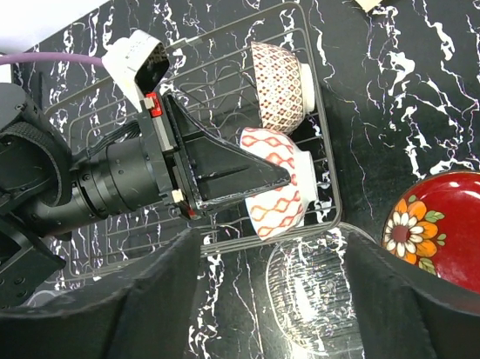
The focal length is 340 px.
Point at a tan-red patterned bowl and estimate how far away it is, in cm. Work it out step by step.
Position in the image: (284, 87)
Edges: (280, 47), (291, 131)
Size in the image = √((291 - 280)² + (131 - 47)²) = 85 px
Actual size ≈ 8.9 cm
Distance from the camera = focal length · actual size / size in the image = 340 · 8.9 / 85 = 35.6 cm
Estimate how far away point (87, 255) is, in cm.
56.8
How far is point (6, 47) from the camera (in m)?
0.723
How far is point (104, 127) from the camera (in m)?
0.603
